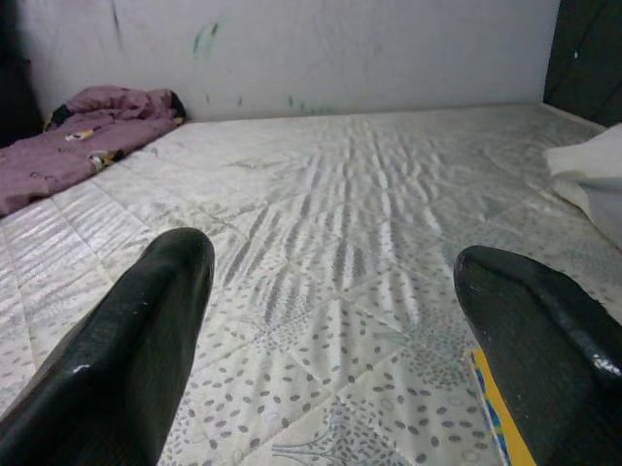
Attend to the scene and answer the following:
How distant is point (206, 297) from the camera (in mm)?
101

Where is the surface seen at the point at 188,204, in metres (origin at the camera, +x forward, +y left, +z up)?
(0.744, 0.234, 0.052)

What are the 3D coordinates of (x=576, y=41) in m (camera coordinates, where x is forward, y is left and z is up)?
(1.087, -0.735, 0.529)

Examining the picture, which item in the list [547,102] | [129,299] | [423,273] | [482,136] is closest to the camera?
[129,299]

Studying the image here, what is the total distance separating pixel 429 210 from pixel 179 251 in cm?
60.3

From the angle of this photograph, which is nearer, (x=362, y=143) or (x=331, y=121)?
(x=362, y=143)

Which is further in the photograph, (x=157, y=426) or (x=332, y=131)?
(x=332, y=131)

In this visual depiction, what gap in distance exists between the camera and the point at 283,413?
319 millimetres

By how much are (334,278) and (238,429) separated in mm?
219

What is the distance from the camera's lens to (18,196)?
80.9 centimetres

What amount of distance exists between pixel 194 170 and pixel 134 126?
53.1 cm

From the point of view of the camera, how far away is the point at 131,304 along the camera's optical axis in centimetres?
6.5

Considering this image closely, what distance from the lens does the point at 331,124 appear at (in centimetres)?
125.3

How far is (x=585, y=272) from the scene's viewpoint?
1.530 ft

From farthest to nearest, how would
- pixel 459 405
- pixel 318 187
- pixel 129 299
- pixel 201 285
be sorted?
pixel 318 187 > pixel 459 405 > pixel 201 285 > pixel 129 299

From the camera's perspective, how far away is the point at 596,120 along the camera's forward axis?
100.5cm

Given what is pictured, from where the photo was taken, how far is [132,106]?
4.560 ft

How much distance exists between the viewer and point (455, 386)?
1.078ft

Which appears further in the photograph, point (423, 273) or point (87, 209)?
point (87, 209)

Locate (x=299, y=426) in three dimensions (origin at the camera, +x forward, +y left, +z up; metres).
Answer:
(0.307, 0.009, -0.152)

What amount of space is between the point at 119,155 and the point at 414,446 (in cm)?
107.2

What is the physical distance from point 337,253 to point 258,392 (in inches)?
9.49

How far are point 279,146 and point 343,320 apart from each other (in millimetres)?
737
